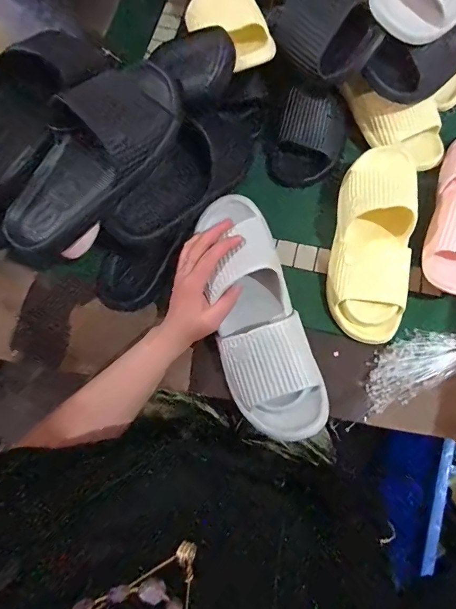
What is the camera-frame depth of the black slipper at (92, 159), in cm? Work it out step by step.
Edges: (2, 230), (166, 74)
Actual size across the view ≈ 26.9 cm
Size in pixels = √((166 − 2)² + (230 − 74)²) = 226 px
Focal length ≈ 370 px
Depth = focal length × actual size / size in pixels = 370 × 26.9 / 226 = 44.0 cm
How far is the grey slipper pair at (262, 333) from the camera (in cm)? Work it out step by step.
Edges: (215, 200), (298, 441)
Actual size across the view ≈ 31.8 cm
Size in pixels = √((298 − 215)² + (441 − 200)²) = 255 px
Depth = focal length × actual size / size in pixels = 370 × 31.8 / 255 = 46.1 cm
